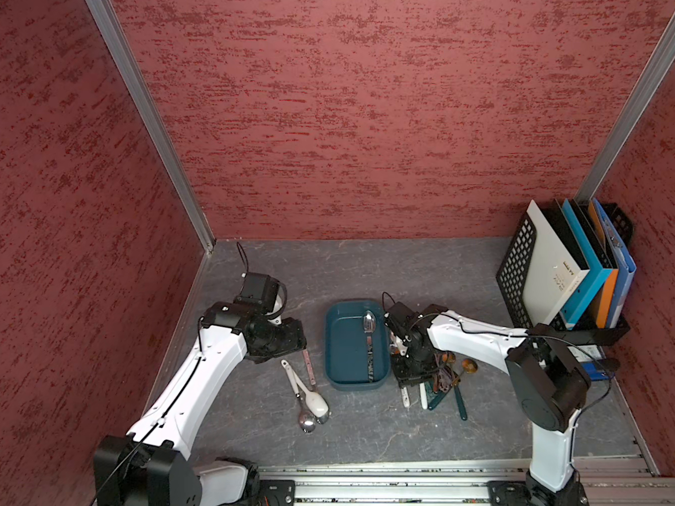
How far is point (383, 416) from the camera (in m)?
0.866
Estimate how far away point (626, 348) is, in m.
0.943
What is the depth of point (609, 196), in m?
1.016
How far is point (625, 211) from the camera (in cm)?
94.3
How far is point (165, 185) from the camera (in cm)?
101.0
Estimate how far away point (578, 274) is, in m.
0.762
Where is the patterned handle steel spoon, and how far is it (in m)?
(369, 321), 1.005 m
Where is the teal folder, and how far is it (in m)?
(597, 276), 0.778 m
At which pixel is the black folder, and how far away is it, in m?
(553, 207), 0.889 m
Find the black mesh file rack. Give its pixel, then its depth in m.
(625, 225), 0.927 m
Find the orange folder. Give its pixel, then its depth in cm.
(600, 307), 87.2 cm
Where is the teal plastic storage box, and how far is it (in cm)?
(345, 350), 96.4 cm
